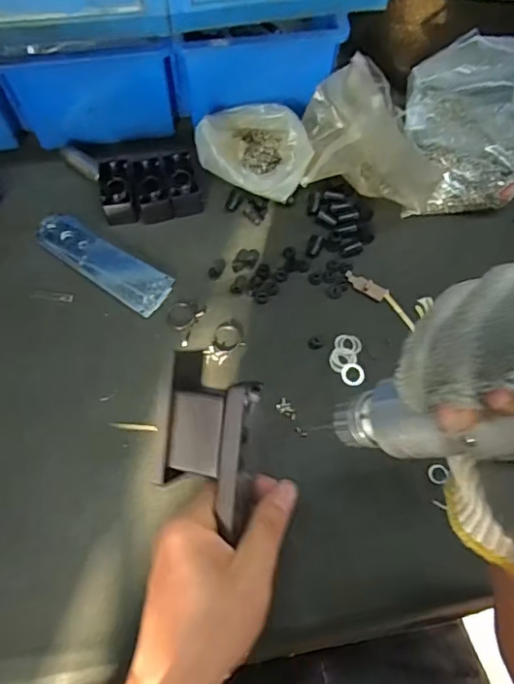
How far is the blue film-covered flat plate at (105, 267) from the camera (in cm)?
50.3
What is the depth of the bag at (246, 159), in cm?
52.1
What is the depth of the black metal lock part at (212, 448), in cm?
34.3
